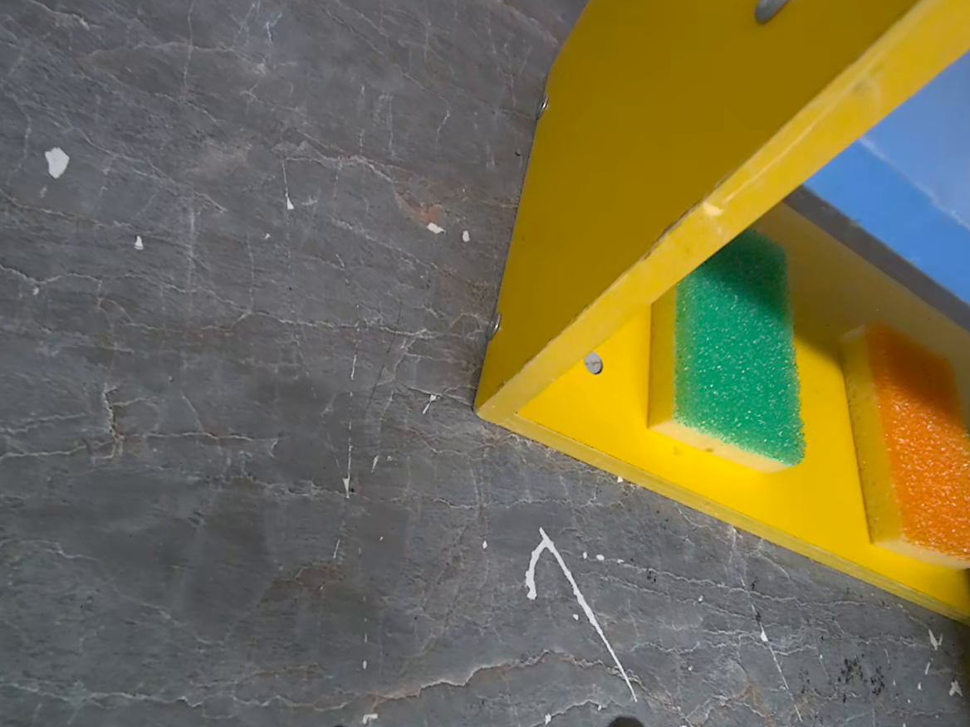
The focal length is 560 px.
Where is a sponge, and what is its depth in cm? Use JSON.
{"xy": [913, 444], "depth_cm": 28.4}
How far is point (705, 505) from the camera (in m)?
0.247
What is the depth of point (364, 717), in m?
0.171
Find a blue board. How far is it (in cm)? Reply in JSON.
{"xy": [947, 185], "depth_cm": 11.1}
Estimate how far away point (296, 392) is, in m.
0.191
